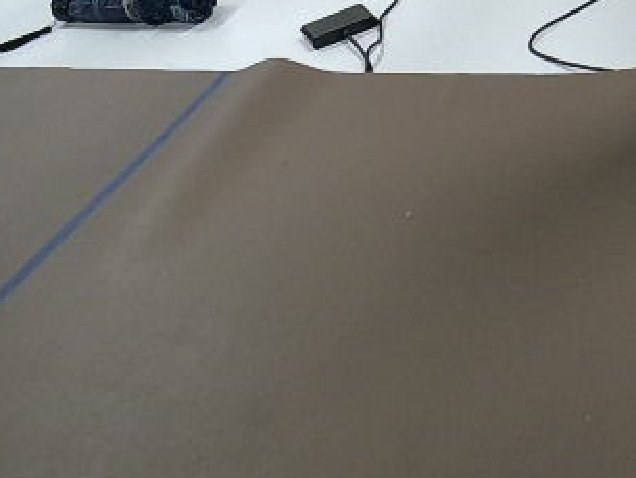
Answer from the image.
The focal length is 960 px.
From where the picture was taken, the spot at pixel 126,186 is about 66 centimetres away.
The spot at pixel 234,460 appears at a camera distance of 44 centimetres.
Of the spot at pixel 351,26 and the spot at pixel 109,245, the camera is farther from the spot at pixel 351,26.
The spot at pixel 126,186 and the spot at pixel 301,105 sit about 14 centimetres from each other.
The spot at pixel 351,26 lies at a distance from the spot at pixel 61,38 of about 43 centimetres.
